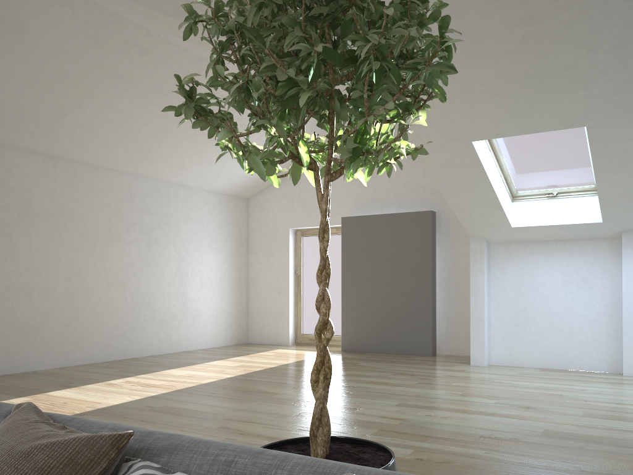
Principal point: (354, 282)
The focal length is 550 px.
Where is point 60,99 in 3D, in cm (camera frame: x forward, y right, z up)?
(619, -332, 206)

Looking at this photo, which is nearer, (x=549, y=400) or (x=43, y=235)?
(x=549, y=400)

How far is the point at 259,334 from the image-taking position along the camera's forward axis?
10.4 m

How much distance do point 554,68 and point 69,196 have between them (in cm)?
621

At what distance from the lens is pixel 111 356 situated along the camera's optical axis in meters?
7.91

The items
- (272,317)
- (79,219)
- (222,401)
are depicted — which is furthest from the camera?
(272,317)

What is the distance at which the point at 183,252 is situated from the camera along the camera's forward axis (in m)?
9.13

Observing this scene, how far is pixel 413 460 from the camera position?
10.7 ft

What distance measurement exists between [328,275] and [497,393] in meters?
4.29

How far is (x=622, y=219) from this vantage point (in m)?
6.31

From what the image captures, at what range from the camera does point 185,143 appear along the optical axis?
7.94 m

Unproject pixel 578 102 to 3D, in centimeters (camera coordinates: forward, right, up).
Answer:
(467, 191, 153)

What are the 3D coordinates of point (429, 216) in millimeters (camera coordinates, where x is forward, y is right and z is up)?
(8446, 1162, 1020)

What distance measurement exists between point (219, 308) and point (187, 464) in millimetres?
8963

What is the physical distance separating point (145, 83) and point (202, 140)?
1.64 meters

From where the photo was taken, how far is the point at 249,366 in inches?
288

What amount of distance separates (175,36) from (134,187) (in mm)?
3374

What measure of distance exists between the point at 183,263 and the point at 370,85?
26.7ft

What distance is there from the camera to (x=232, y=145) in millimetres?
1522

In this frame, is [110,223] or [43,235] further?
[110,223]

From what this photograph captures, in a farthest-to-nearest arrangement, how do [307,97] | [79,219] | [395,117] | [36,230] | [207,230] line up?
[207,230], [79,219], [36,230], [395,117], [307,97]

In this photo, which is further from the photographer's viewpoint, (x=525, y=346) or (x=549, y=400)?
(x=525, y=346)

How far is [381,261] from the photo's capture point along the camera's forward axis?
29.0 ft
